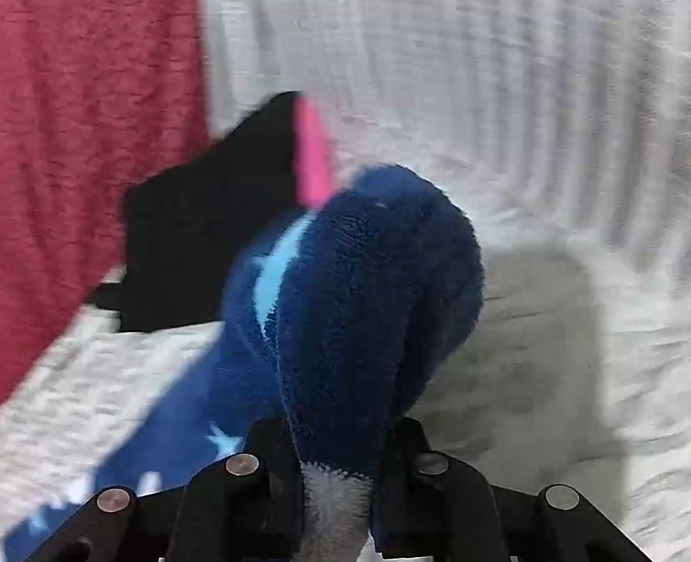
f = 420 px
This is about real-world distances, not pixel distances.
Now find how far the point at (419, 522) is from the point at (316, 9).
391 mm
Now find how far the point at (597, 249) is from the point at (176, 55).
515 mm
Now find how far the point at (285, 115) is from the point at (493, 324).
317 mm
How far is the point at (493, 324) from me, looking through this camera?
209 mm
